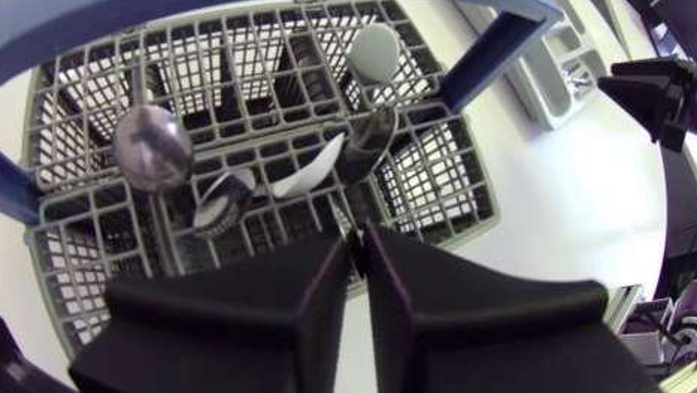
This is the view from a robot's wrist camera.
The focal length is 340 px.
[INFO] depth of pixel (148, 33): 12.8 centimetres
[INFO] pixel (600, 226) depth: 37.2 centimetres
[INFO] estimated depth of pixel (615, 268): 36.8 centimetres
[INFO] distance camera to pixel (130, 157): 9.6 centimetres
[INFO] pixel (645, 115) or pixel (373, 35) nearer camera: Pixel (373, 35)
